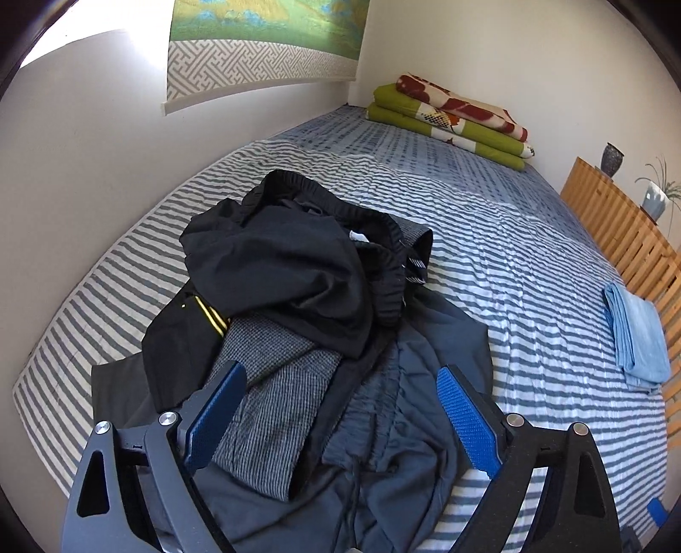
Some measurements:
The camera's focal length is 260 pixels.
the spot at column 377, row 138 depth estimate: 34.7 in.
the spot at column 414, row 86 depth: 35.6 in.
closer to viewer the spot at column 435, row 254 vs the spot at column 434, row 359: The spot at column 434, row 359.
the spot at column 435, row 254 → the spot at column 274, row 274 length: 11.5 in.
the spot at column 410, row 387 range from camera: 9.1 in.
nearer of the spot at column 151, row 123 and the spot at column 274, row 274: The spot at column 274, row 274.
